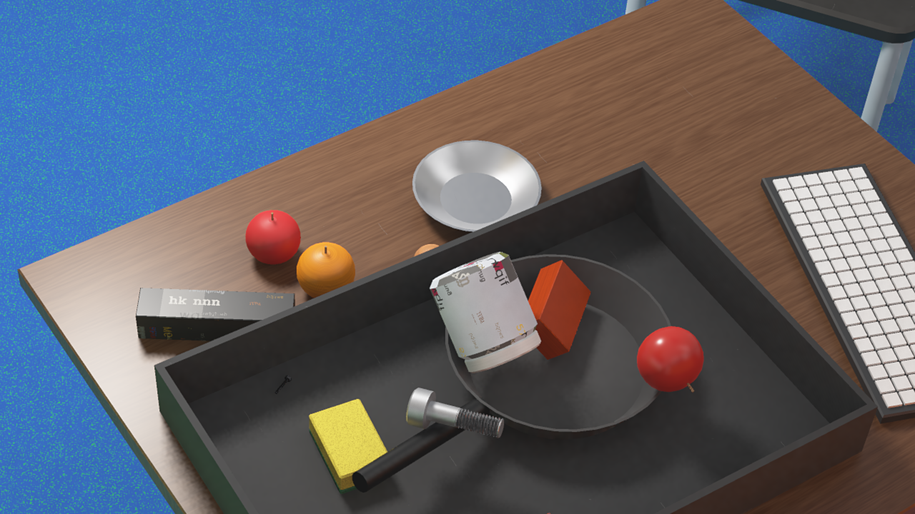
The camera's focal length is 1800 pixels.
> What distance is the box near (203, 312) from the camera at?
6.2 ft
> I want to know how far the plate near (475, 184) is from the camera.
6.8 ft
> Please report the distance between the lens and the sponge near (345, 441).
5.9 ft
